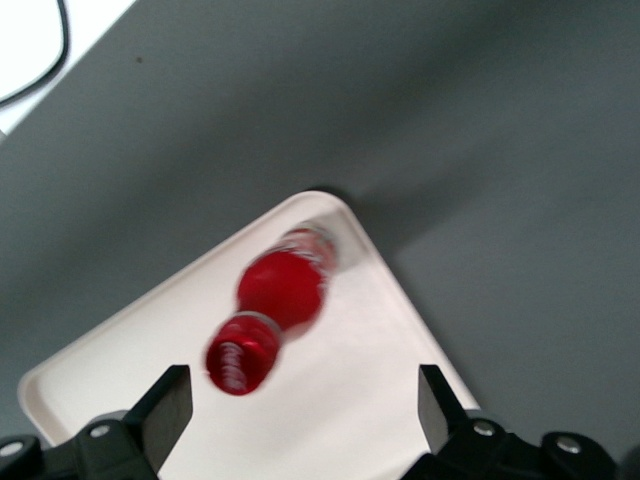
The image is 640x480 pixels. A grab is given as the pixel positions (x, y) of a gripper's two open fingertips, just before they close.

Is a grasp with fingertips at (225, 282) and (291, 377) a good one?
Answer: Yes

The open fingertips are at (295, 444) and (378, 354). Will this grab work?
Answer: No

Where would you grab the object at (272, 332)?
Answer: [[211, 303], [303, 360]]

